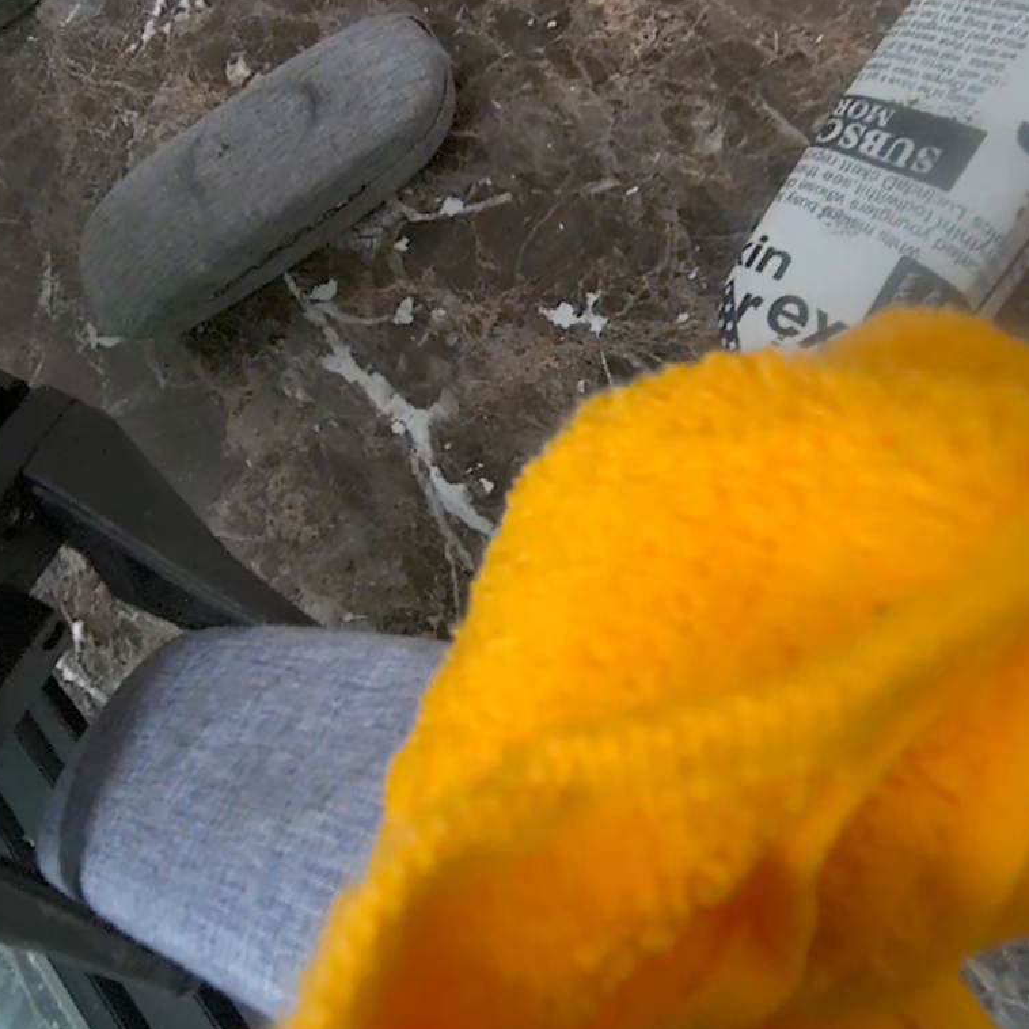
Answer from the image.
Is the dark grey case at (273,178) too wide for the jaws at an opening of 10cm? No.
in terms of distance from the camera, is the newspaper-print case at (1003,103) farther or closer than the dark grey case at (273,178)? closer
which way does the newspaper-print case at (1003,103) need to move to get to the dark grey case at (273,178)? left or right? left
